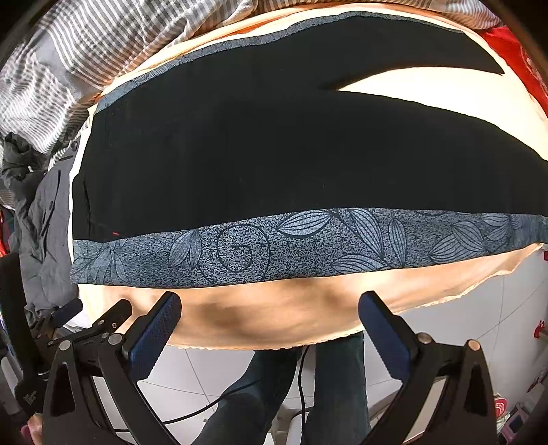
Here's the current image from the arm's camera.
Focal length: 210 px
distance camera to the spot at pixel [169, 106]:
22.9 centimetres
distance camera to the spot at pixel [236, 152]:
19.9 centimetres
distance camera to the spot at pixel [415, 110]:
16.7 centimetres
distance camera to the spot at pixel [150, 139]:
22.5 centimetres
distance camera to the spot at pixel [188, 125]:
21.7 centimetres
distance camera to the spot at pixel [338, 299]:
17.7 centimetres
